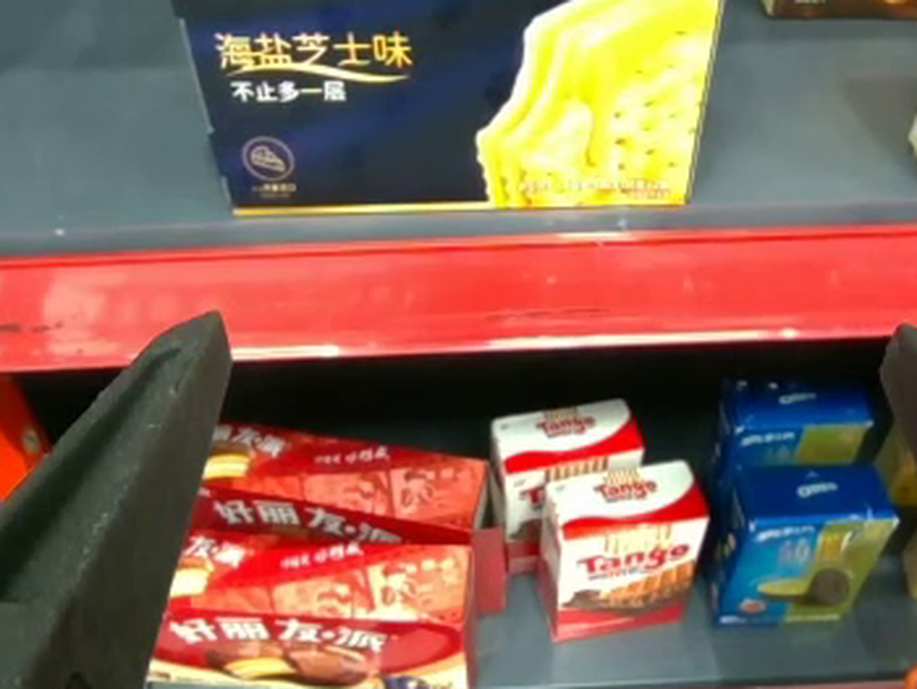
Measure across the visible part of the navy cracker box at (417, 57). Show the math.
Actual span ≈ 16.5 cm
Endpoints: (195, 57), (711, 57)
Apparent span = 711 − 195 = 516 px
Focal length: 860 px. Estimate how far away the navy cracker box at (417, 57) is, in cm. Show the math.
Depth = focal length × actual span / apparent span = 860 × 16.5 / 516 = 27.5 cm
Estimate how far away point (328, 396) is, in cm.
71.5
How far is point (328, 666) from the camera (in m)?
0.563
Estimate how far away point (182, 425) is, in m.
0.102
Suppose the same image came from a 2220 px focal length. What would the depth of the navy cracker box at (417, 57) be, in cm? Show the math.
Depth = focal length × actual span / apparent span = 2220 × 16.5 / 516 = 71.0 cm
